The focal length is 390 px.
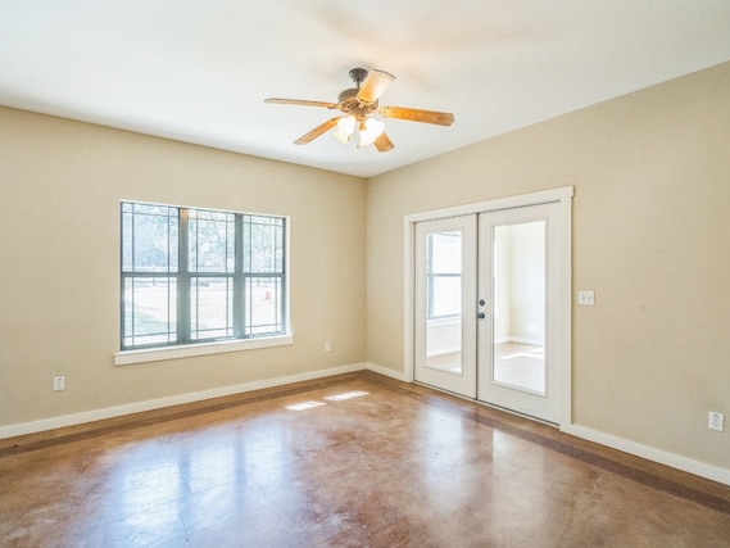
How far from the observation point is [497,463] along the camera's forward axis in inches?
115

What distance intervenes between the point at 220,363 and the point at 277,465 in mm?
1904

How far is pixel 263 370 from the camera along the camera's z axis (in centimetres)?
478

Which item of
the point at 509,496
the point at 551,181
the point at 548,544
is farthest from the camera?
the point at 551,181

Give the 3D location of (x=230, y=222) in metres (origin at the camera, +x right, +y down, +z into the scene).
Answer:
(-1.62, -0.61, 4.61)

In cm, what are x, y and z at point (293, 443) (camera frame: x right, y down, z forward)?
(-61, 142, 325)

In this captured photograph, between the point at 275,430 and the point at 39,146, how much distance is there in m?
3.31

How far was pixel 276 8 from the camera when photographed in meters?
2.11

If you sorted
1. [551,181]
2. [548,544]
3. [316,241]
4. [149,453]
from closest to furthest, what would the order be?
[548,544] < [149,453] < [551,181] < [316,241]

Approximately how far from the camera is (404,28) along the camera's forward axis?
2.29 metres

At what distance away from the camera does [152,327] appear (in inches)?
162

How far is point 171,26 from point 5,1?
815 millimetres

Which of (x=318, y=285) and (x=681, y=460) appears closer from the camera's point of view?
(x=681, y=460)

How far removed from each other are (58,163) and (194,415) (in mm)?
2684

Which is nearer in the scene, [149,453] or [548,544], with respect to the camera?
[548,544]

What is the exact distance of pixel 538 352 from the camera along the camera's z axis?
12.4 feet

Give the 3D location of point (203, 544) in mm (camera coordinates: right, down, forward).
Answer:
(-855, 1429, 2033)

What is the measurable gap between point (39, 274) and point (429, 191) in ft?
13.4

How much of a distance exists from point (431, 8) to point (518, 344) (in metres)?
3.08

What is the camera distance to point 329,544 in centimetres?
204

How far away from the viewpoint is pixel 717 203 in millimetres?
2724

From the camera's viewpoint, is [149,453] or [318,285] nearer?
[149,453]

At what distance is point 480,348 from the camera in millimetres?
4294
